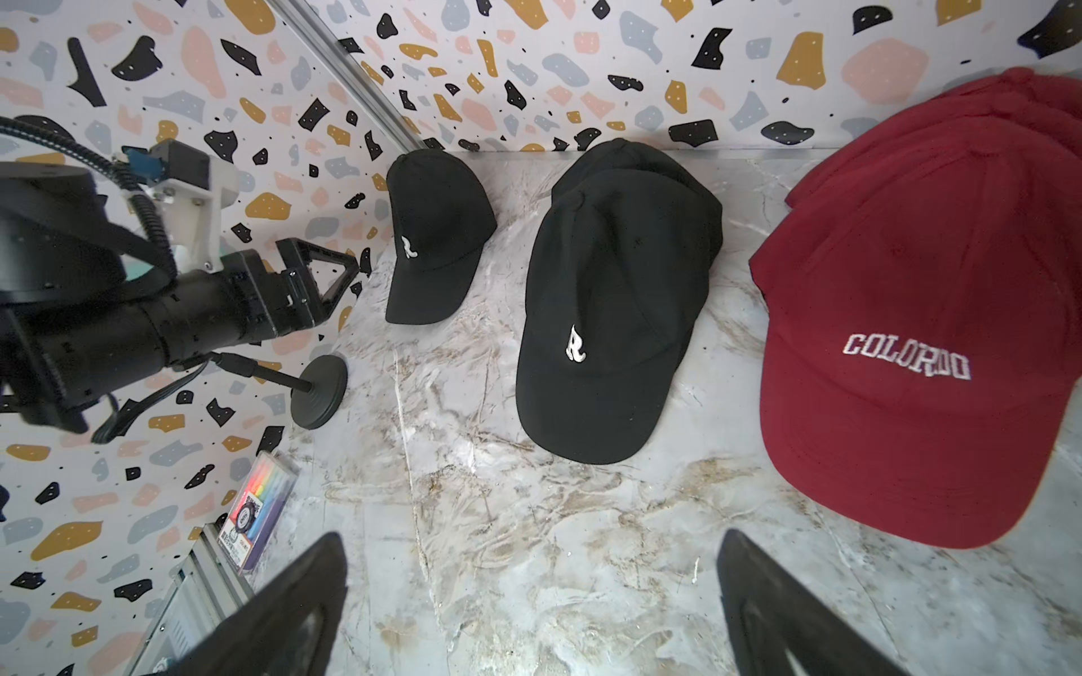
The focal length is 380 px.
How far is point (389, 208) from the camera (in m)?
0.758
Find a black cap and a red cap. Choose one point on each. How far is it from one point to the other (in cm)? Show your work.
Black cap: at (441, 209), depth ≈ 52.5 cm
Red cap: at (918, 273), depth ≈ 23.7 cm
Offset in the image plane ≈ 39.1 cm
Depth offset = 52.5 - 23.7 = 28.8 cm
Straight-line distance = √(offset in the image plane² + depth offset²) = √(39.1² + 28.8²) = 48.6 cm
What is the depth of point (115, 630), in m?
0.581
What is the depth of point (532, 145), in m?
0.618
